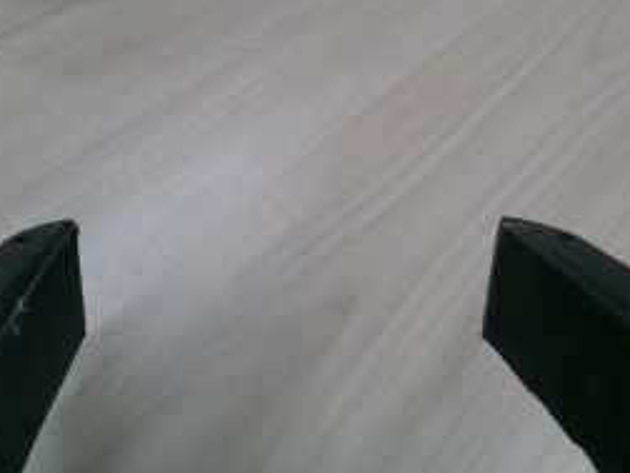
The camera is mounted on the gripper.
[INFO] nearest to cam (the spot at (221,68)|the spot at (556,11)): the spot at (221,68)
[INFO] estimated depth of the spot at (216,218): 0.141 meters
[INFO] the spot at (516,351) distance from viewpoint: 0.098 meters
